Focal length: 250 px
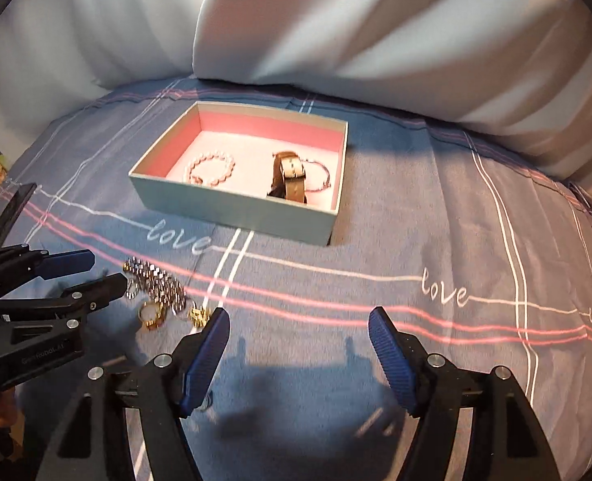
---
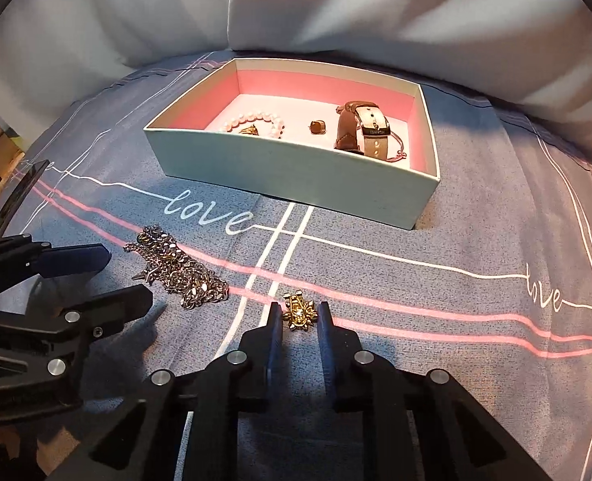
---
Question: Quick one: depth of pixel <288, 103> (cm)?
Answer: around 24 cm

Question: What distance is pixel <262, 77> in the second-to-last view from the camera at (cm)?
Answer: around 34 cm

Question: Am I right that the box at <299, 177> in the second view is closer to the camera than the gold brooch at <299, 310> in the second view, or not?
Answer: no

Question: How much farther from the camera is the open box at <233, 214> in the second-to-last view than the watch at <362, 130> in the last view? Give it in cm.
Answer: 8 cm

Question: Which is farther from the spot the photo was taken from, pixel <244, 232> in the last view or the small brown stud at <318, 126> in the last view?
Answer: the small brown stud at <318, 126> in the last view

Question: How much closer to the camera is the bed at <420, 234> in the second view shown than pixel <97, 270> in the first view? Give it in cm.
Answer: 3 cm

